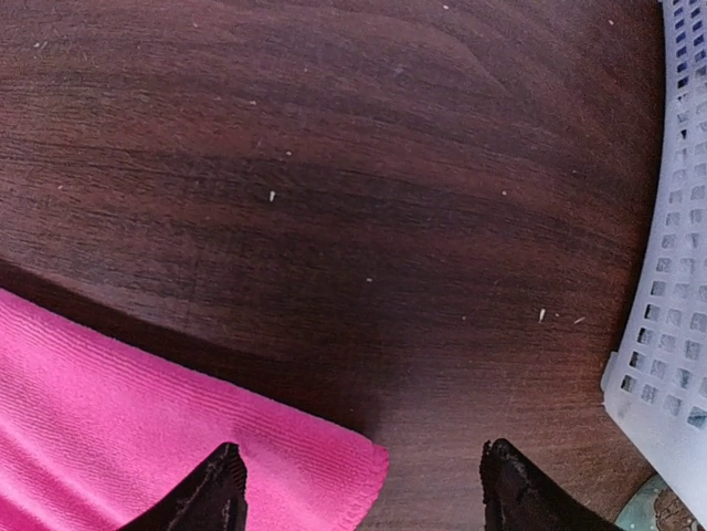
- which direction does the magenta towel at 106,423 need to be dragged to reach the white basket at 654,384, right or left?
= right
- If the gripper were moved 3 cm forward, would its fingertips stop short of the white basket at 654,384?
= no
